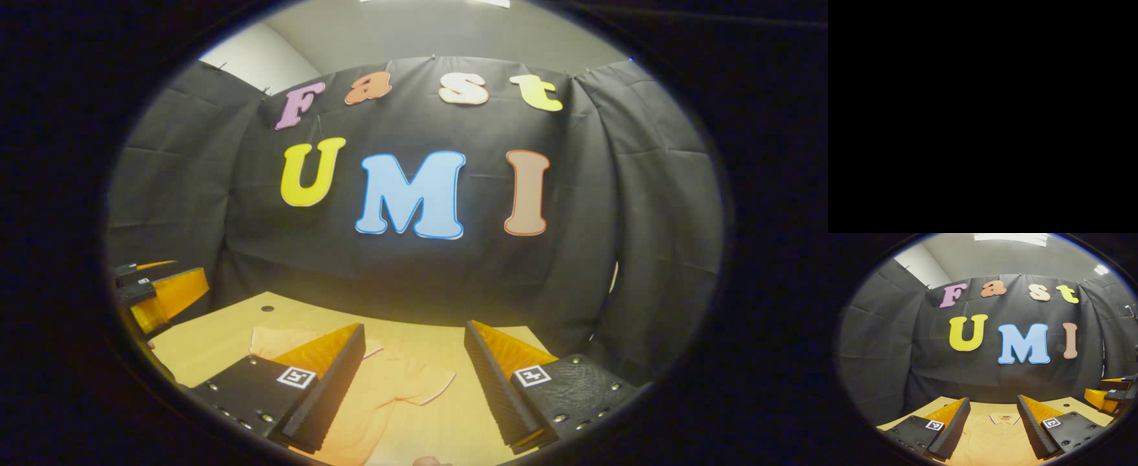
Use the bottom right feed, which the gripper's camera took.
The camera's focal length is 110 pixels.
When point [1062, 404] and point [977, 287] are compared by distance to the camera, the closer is point [1062, 404].
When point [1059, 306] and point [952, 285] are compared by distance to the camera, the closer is point [1059, 306].
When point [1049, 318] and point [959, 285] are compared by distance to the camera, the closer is point [1049, 318].
